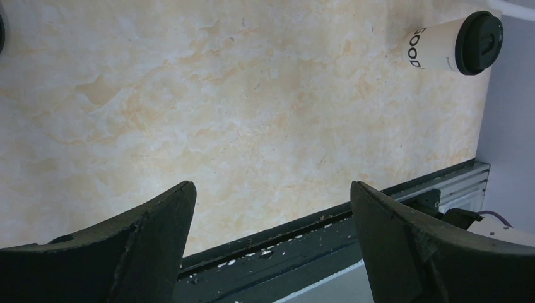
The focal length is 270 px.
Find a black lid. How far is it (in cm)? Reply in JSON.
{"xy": [480, 37], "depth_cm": 37.7}
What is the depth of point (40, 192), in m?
0.30
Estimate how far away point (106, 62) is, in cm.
29.4
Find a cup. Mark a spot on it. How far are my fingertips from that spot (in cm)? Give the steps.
Where the fingertips would meet: at (272, 187), depth ≈ 14.9 cm
Cup: at (455, 45), depth ≈ 38.7 cm
Forward = object depth - fingertip depth = 38.7 - 14.9 = 23.8 cm
Right of the fingertips ≈ 26.4 cm
Down from the fingertips ≈ -17.1 cm
Distance = sqrt(forward^2 + right^2 + down^2) = sqrt(23.8^2 + 26.4^2 + (-17.1)^2) = 39.4 cm
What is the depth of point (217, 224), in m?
0.41
